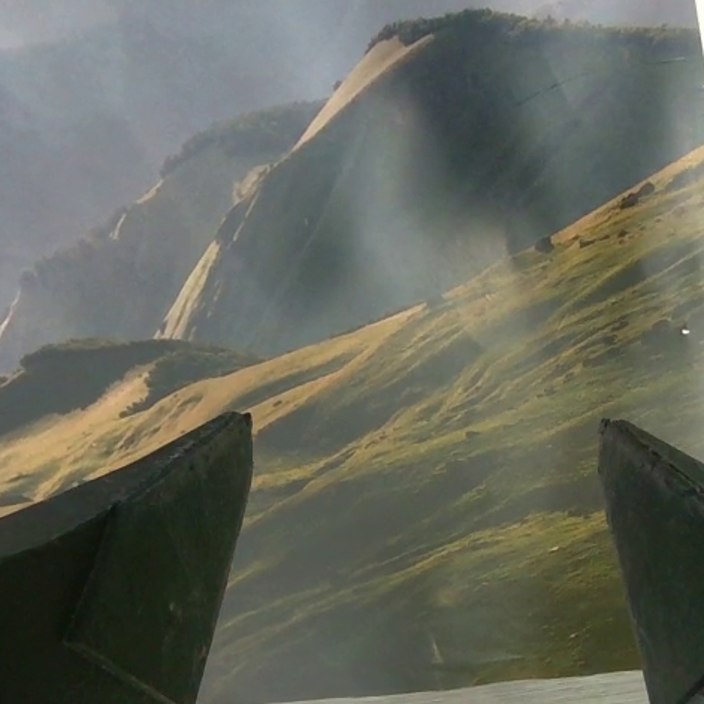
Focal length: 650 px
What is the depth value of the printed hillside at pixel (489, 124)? 5.3 inches.
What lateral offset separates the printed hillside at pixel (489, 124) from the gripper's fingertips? 0.5 inches to the right.
